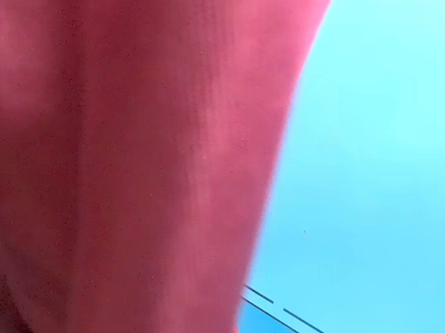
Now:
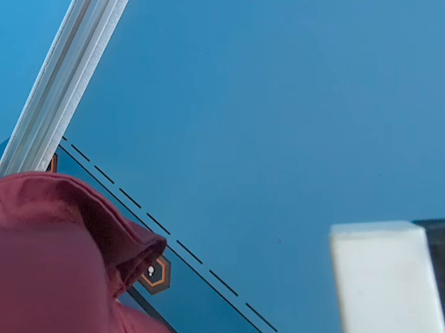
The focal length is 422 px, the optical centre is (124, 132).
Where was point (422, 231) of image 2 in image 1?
moved
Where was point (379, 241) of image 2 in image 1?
moved
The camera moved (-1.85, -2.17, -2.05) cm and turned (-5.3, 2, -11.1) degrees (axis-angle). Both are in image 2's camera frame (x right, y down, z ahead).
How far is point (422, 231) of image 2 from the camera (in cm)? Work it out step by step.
Same point in image 1: it moved, so can't triangulate
Depth by eye ~ 9.5 cm
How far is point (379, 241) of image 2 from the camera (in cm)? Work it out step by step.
Same point in image 1: it moved, so can't triangulate
Depth by eye ~ 9.8 cm
